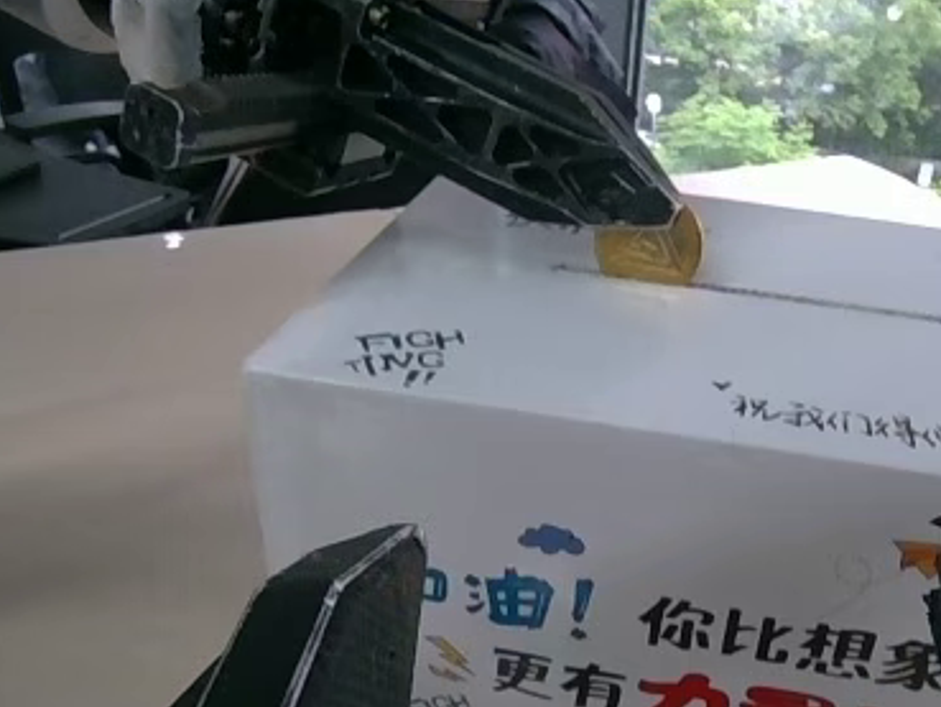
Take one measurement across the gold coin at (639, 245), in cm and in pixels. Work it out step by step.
Physical size: about 2.3 cm
Edge pixels: (595, 245), (702, 245)
Size in the image = 702 - 595 = 107 px
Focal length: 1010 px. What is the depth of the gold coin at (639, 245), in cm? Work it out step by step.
Depth = focal length * physical size / size in the image = 1010 * 2.3 / 107 = 21.7 cm
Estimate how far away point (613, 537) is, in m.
0.174
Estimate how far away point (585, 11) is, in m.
0.904
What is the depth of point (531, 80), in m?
0.195
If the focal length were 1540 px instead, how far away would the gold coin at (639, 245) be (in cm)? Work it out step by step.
Depth = focal length * physical size / size in the image = 1540 * 2.3 / 107 = 33.1 cm
